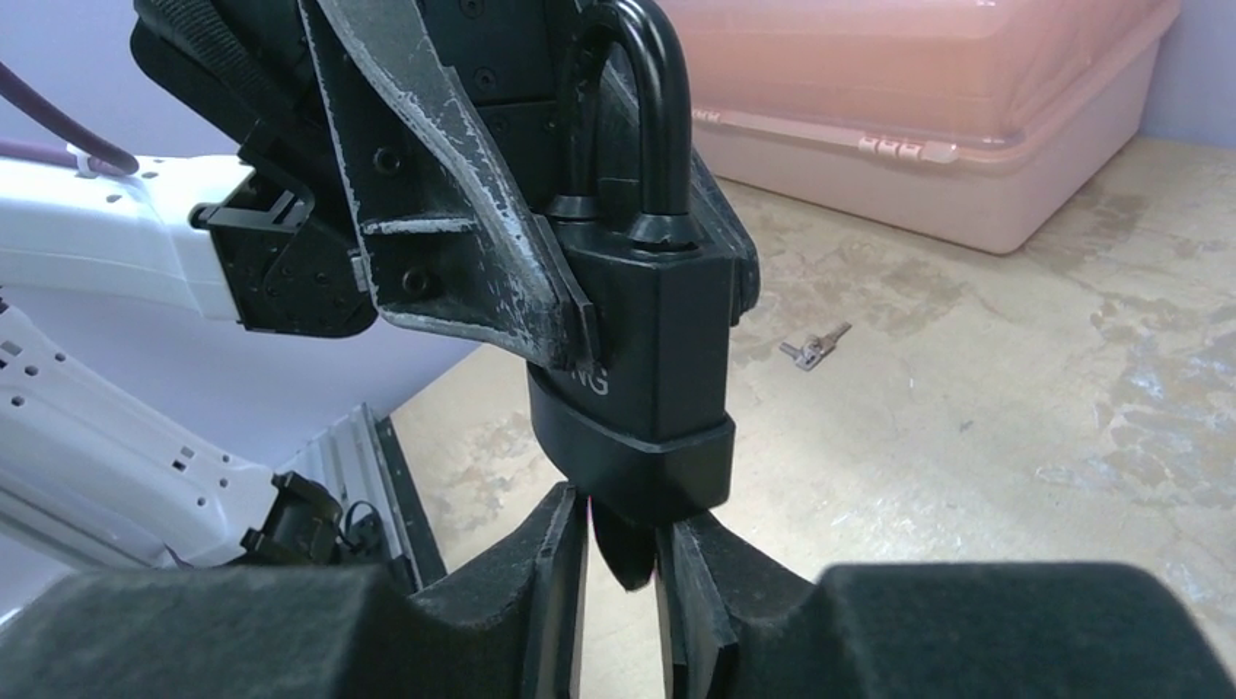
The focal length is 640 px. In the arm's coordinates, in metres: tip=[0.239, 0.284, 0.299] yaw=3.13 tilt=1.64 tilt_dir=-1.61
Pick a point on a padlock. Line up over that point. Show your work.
Padlock: at (656, 364)
Spot straight below the gripper: (618, 512)
Gap right in the image ~ 0.028 m
Gap up in the image ~ -0.014 m, after correcting for the viewing angle (in raw pixels, the point is above the landing spot)
Image right, in the arm's axes = (cos(yaw), sin(yaw)) = (cos(3.13), sin(3.13)) = (-1.000, 0.012)
Image up, in the arm's axes = (-sin(yaw), cos(yaw)) = (-0.012, -1.000)
Move = gap right * image right + gap up * image up = 0.028 * (-1.000, 0.012) + (-0.014) * (-0.012, -1.000) = (-0.028, 0.014) m
Target = tip + move = (0.239, 0.284) + (-0.028, 0.014) = (0.211, 0.298) m
Length of the move = sqrt((-0.028)**2 + 0.014**2) = 0.031 m
Lined up before the move (within 0.02 m)? 0.031 >= 0.02, so no
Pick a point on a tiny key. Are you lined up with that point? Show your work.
Tiny key: at (819, 347)
Spot straight below the gripper: (618, 512)
Gap right in the image ~ 0.070 m
Gap up in the image ~ 0.334 m
Image right, in the arm's axes = (cos(yaw), sin(yaw)) = (cos(3.13), sin(3.13)) = (-1.000, 0.012)
Image up, in the arm's axes = (-sin(yaw), cos(yaw)) = (-0.012, -1.000)
Move = gap right * image right + gap up * image up = 0.070 * (-1.000, 0.012) + 0.334 * (-0.012, -1.000) = (-0.074, -0.333) m
Target = tip + move = (0.239, 0.284) + (-0.074, -0.333) = (0.165, -0.049) m
Length of the move = sqrt((-0.074)**2 + (-0.333)**2) = 0.341 m
Lined up (within 0.02 m)? 0.341 >= 0.02, so no
